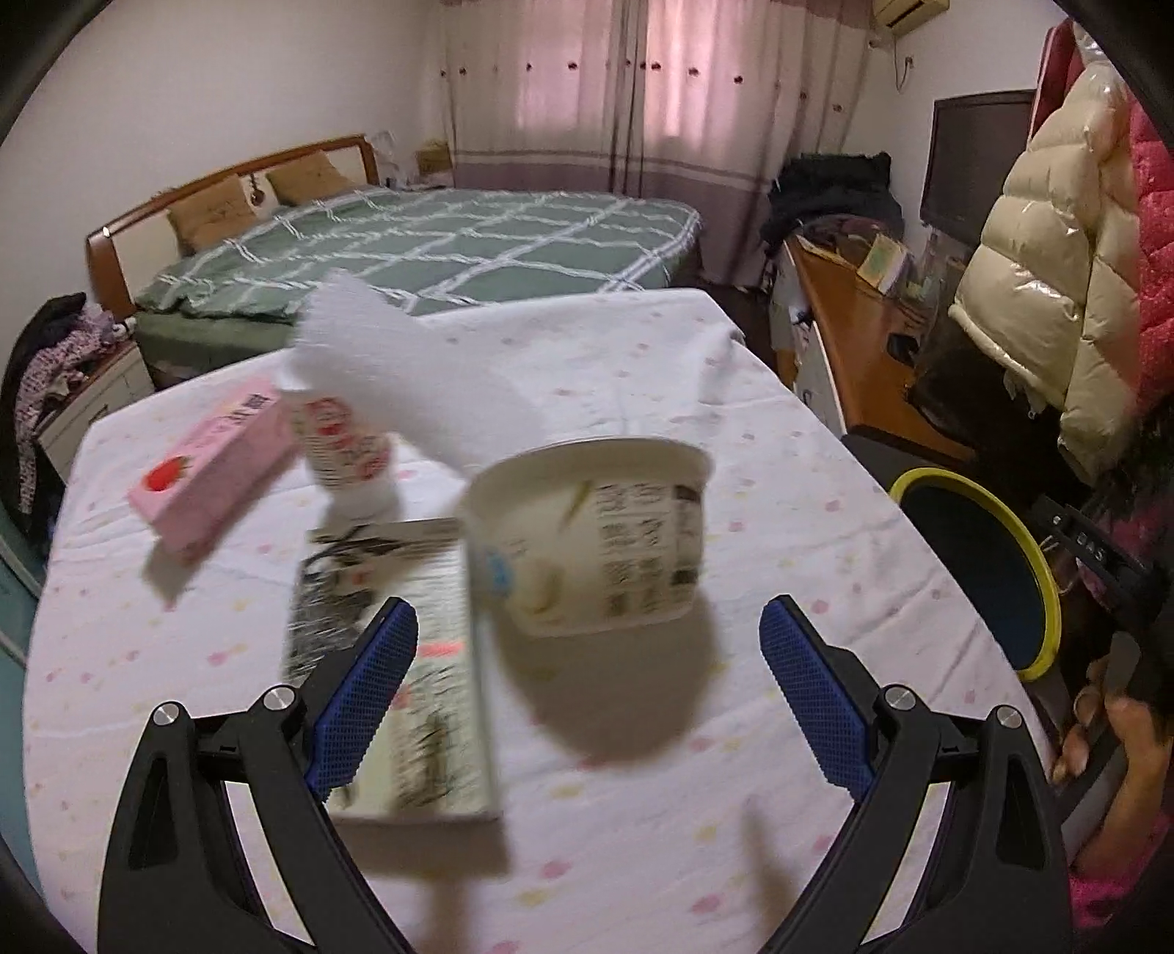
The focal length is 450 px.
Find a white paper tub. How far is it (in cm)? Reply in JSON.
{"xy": [595, 535], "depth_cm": 12.8}
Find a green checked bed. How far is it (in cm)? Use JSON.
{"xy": [441, 241], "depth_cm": 124.7}
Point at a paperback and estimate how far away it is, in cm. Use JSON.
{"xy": [447, 709], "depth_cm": 12.5}
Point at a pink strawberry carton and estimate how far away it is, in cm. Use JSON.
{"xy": [210, 469], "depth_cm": 18.6}
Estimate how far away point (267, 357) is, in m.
0.292
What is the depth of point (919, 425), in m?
0.637
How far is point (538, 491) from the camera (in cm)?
13.2
